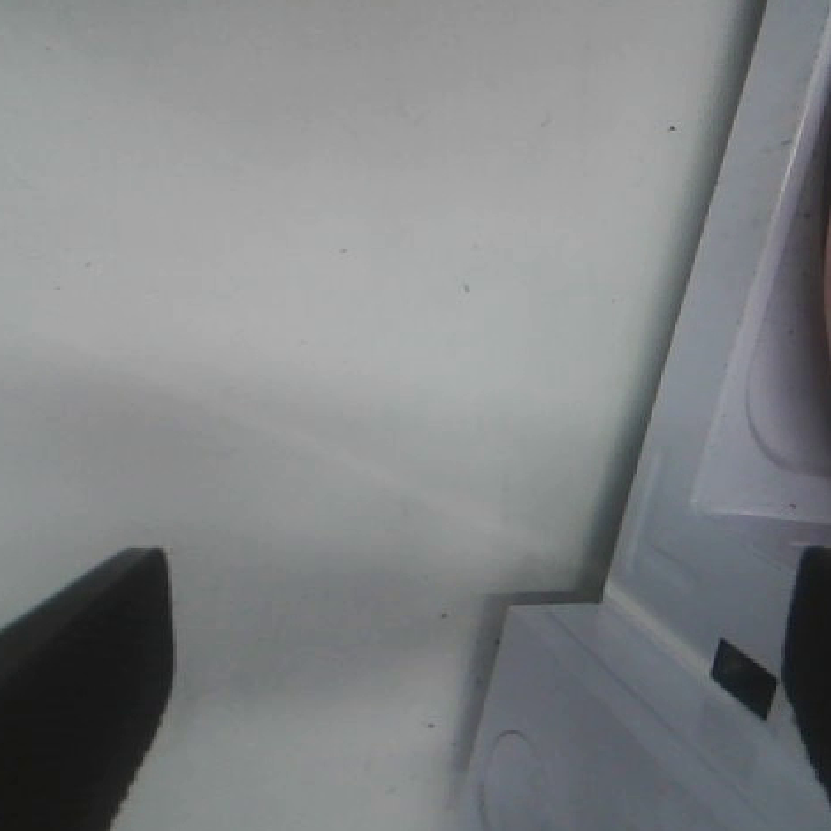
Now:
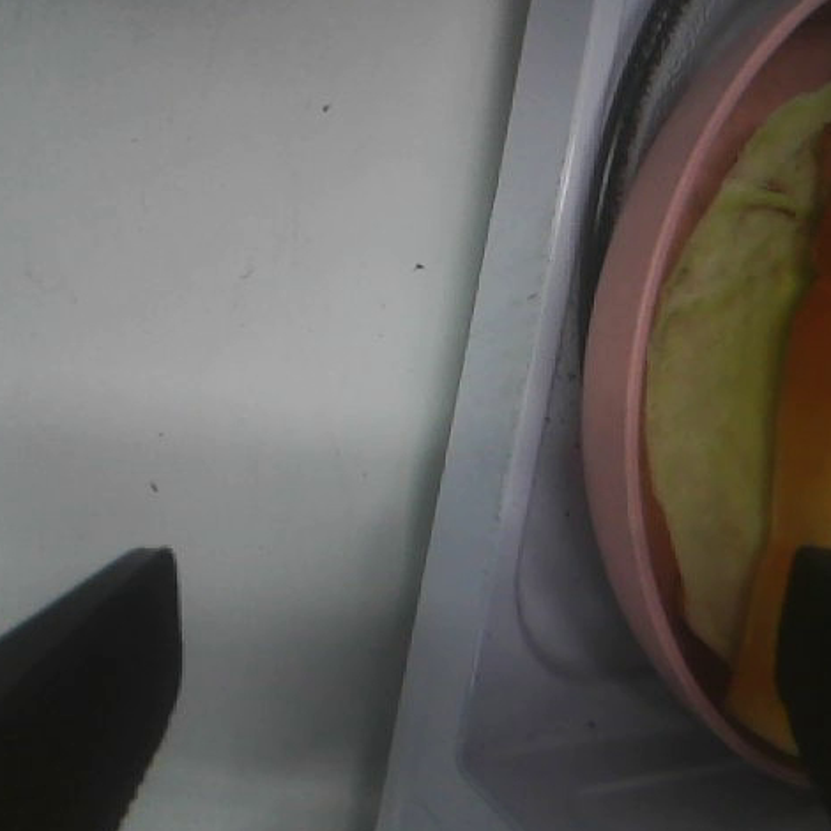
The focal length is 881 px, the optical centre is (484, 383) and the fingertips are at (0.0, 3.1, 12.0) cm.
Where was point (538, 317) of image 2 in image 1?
[789, 159]
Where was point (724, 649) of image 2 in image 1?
out of view
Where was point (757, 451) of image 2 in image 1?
out of view
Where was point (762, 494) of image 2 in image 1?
out of view
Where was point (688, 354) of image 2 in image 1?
out of view
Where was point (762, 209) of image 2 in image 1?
out of view
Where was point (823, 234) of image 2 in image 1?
out of view
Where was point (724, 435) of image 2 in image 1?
out of view
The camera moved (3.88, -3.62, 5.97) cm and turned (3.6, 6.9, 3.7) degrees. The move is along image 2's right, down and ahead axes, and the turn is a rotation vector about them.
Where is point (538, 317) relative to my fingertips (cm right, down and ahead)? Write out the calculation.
Same point in image 1: (789, 159)
Lens distortion: small
Without the rotation = (789, 159) rotated by (-3.6, -6.9, -3.7) degrees = (659, 208)
Parallax in x = 659 − 538 = 121 px
Pixels from centre = 659 − 484 = 175 px
Depth = (focal length × move right − pixels from centre × move ahead) ÷ parallax = (881 × 3.88 − 175 × 5.97) ÷ 121 = (3418.28 − 1044.75) ÷ 121 = 2373.53 ÷ 121 = 19.6 cm
Right of the camera = (x − centre x) × depth ÷ focal length = (538 − 484) × 19.6 ÷ 881 = 1.2 cm
Down from the camera = (y − centre y) × depth ÷ focal length = (317 − 383) × 19.6 ÷ 881 = -1.5 cm
Offset = (right, down, depth) − fingertips = (1.2, -1.5, 19.6) − (0.0, 3.1, 12.0) = (1.2, -4.6, 7.6) cm
If I closed now, would that point be between the fingertips? no
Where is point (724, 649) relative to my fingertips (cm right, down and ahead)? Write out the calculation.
Same point in image 1: out of view, so can't triangulate
Estimated depth ≈ 20.0 cm
Right of the camera = (x − centre x) × depth ÷ focal length = (724 − 484) × 20.0 ÷ 881 = 5.4 cm
Down from the camera = (y − centre y) × depth ÷ focal length = (649 − 383) × 20.0 ÷ 881 = 6.0 cm
Offset = (right, down, depth) − fingertips = (5.4, 6.0, 20.0) − (0.0, 3.1, 12.0) = (5.4, 2.9, 8.0) cm
If I closed now, would that point be between the fingertips? no
